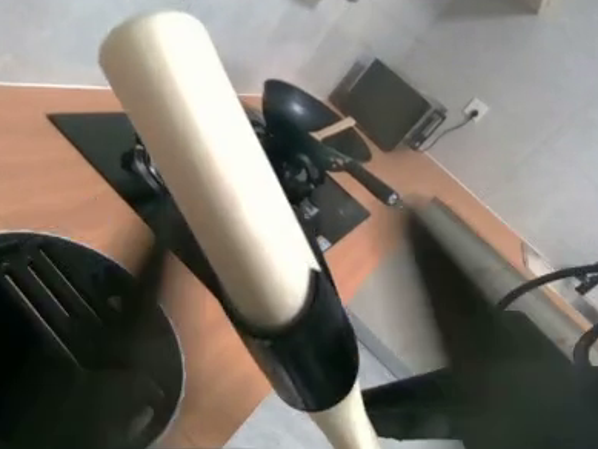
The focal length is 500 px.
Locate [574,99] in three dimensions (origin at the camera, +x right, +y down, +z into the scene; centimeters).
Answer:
(93.9, -42.9, 178.2)

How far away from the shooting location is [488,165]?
183.6cm

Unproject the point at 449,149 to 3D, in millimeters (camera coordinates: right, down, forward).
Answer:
(550, -274, 1878)

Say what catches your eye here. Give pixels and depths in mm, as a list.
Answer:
- black hob (109,128): 760 mm

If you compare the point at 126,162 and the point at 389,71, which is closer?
the point at 126,162

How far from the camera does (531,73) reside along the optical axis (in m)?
1.810

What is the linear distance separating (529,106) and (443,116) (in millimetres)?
295

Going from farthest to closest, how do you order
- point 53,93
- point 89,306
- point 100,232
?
point 53,93
point 100,232
point 89,306

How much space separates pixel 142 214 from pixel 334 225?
0.560 meters

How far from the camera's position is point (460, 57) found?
1.847m

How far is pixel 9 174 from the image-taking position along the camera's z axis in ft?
1.799

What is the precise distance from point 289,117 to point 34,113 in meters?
0.484

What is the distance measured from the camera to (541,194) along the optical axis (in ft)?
5.865

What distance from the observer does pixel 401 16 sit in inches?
63.95

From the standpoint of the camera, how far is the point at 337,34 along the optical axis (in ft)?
4.650

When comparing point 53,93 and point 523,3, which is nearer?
point 53,93

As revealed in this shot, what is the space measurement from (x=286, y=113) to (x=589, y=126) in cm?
129.0

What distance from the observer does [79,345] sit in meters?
0.229
